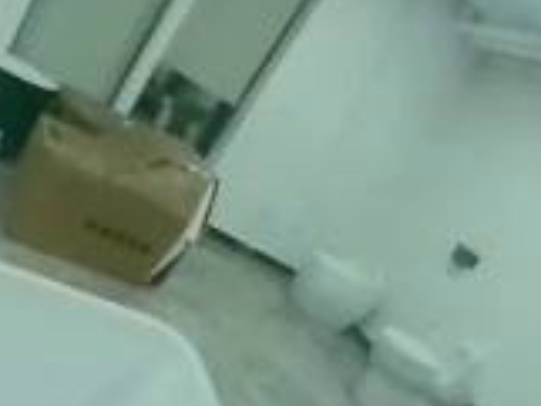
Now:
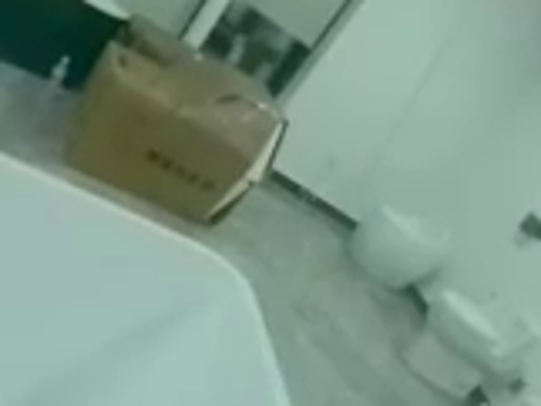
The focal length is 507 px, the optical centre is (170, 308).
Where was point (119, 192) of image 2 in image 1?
[59, 262]
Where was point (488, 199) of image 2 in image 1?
[418, 234]
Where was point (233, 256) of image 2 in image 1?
[177, 318]
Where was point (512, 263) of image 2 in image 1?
[447, 293]
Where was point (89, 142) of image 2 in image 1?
[26, 213]
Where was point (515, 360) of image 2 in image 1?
[462, 387]
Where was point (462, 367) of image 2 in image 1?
[411, 400]
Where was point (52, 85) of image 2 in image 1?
out of view
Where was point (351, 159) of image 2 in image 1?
[283, 209]
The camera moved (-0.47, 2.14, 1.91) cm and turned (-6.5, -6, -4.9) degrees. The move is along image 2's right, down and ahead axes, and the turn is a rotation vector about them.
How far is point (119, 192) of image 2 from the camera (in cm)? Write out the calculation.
In image 1: (59, 262)
Lens distortion: small
With the camera's turn undone = (59, 262) rotated by (6.5, 6, 4.9) degrees = (119, 197)
Parallax in y = 197 − 192 = 5 px, too small to triangulate
Depth by eye ≈ 227.0 cm
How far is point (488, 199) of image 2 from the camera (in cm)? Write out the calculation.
In image 1: (418, 234)
Lens distortion: too large to triangulate
Depth by eye ≈ 342.6 cm
